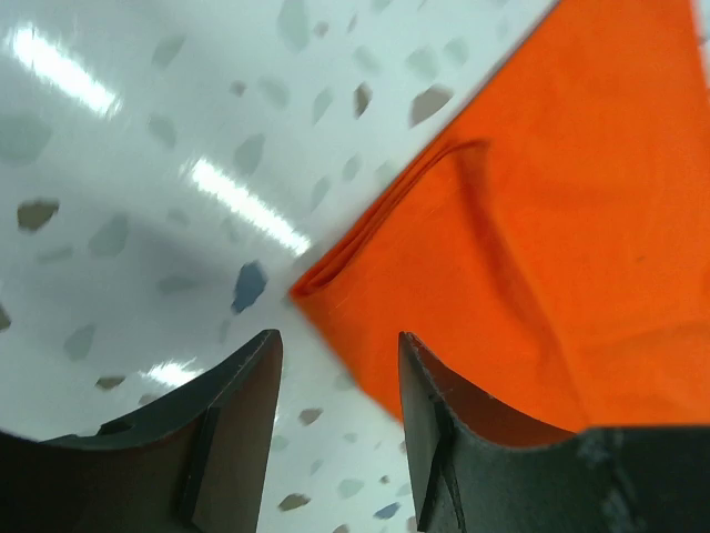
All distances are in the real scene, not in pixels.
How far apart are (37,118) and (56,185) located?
2.0 cm

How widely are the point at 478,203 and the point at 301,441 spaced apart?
0.484 ft

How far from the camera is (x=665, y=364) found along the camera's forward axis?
0.37m

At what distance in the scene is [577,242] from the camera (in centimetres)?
27.5

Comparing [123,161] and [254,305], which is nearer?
[123,161]

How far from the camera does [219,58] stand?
153 millimetres

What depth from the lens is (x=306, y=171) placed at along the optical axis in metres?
0.18

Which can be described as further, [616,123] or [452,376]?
[616,123]

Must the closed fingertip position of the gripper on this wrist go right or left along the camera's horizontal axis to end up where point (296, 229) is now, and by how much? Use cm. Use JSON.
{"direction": "left", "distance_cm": 1.9}

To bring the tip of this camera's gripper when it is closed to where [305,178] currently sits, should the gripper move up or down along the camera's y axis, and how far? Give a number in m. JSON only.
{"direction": "up", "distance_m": 0.062}

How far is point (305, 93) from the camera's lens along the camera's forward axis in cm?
17.1

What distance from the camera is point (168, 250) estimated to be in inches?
6.17

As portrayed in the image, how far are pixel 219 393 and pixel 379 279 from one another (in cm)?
12.0

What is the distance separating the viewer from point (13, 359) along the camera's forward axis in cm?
14.0

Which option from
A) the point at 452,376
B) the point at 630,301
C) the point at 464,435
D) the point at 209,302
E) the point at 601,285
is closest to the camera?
the point at 464,435

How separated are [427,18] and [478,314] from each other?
150 millimetres

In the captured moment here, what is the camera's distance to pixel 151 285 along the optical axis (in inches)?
6.15

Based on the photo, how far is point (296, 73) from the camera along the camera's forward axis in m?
0.17

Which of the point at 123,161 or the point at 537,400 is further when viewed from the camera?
the point at 537,400

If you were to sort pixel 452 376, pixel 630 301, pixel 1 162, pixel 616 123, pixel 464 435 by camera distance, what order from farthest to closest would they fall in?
1. pixel 630 301
2. pixel 616 123
3. pixel 1 162
4. pixel 452 376
5. pixel 464 435

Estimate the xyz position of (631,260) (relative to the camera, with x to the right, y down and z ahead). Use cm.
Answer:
(19.6, -0.7, 31.2)

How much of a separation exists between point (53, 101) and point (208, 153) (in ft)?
0.15

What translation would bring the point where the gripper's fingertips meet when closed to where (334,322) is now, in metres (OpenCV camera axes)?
(-0.004, -0.001, 0.047)

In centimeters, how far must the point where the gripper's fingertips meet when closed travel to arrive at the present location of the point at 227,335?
5.3

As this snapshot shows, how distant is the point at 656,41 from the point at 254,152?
0.28m

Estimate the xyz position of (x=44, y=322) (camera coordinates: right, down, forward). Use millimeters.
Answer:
(-105, 17, 142)

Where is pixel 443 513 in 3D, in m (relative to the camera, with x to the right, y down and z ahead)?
(0.014, 0.043, 0.075)
